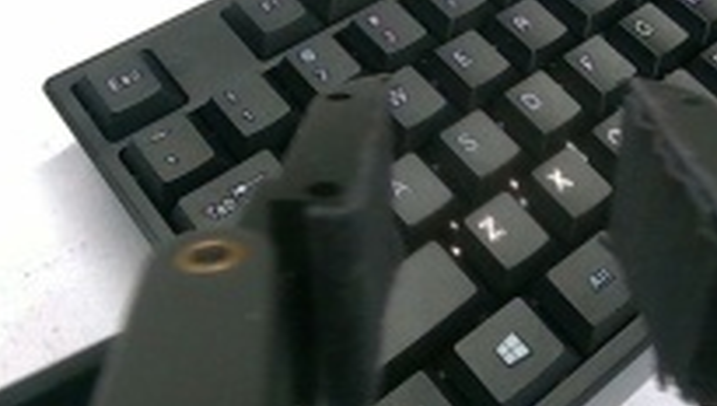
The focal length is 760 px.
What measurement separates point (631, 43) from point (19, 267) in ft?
0.49

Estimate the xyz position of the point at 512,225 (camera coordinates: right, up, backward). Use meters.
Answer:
(0.032, -0.005, -0.153)

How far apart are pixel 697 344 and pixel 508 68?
10.4 centimetres

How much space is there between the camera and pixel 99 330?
0.17 metres

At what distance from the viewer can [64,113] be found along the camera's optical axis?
6.91 inches

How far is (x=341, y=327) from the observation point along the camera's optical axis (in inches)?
3.43

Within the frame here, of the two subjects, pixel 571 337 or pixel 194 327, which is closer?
pixel 194 327

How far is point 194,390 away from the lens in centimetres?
6.3

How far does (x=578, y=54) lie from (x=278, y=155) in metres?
0.07

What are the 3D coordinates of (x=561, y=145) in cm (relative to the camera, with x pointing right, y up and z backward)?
(4.6, 1.3, -16.8)

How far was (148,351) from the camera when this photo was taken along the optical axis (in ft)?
0.22

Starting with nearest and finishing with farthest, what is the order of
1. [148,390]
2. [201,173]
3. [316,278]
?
[148,390]
[316,278]
[201,173]

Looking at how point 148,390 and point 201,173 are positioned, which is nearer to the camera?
point 148,390

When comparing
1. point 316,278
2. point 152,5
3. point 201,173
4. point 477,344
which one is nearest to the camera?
point 316,278

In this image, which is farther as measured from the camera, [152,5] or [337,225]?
[152,5]

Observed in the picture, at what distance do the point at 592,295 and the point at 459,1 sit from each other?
8.2 centimetres

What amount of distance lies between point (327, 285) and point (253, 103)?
0.09 m

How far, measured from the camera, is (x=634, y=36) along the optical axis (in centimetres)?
17.9

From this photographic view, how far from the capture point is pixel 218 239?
0.274ft

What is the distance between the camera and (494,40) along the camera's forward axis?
0.606 ft

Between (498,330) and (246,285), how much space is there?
0.251 feet

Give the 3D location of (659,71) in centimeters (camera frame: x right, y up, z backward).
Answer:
(7.3, 3.2, -17.7)

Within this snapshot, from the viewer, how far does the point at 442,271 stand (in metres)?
0.15
